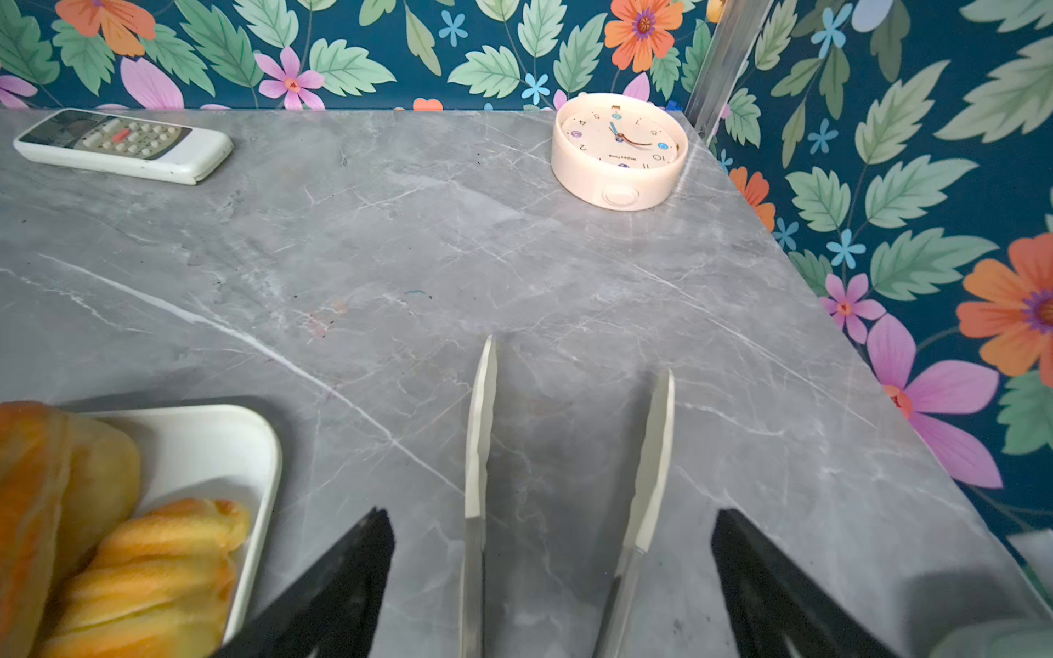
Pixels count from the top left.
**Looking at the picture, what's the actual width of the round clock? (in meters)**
approximately 0.115 m

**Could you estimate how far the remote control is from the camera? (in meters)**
approximately 0.279 m

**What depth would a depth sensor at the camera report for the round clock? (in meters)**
approximately 0.333 m

